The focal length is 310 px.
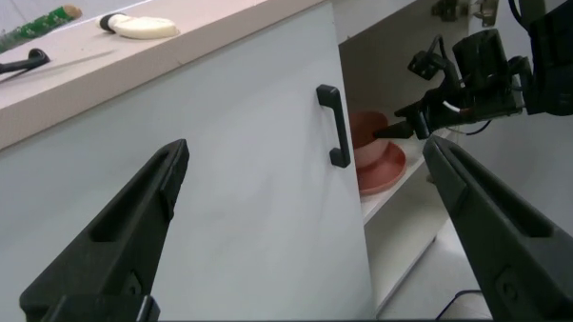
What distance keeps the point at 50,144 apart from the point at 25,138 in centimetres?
1.2

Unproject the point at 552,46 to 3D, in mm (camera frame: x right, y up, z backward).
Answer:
(309, 133, -363)

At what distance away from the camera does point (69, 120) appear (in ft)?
0.60

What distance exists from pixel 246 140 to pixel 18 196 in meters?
0.16

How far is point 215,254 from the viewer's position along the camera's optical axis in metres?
0.28

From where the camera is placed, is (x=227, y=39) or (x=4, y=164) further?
(x=227, y=39)

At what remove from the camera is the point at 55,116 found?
0.576ft

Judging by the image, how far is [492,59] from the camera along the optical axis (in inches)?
16.22

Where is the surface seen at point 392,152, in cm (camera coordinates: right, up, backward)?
(20.9, 1.6, -61.5)

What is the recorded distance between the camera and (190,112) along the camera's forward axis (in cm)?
23.4

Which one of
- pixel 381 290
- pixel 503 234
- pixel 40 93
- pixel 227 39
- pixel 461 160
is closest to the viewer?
pixel 503 234

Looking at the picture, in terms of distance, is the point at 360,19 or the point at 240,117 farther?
the point at 360,19

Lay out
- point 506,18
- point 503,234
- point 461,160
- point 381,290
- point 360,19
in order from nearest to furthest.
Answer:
point 503,234 < point 461,160 < point 360,19 < point 506,18 < point 381,290

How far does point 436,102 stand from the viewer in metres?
0.48

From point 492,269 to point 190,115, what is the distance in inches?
8.12

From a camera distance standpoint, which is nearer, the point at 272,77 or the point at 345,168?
the point at 272,77

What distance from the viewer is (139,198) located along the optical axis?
3.71 inches

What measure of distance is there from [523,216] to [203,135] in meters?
0.21

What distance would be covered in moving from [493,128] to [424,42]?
22.9 cm

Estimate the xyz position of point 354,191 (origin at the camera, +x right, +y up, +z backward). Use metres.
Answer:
(0.096, -0.043, -0.438)

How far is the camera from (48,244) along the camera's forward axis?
0.19 meters

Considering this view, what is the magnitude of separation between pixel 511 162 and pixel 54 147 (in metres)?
0.78

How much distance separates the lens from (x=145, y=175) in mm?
100
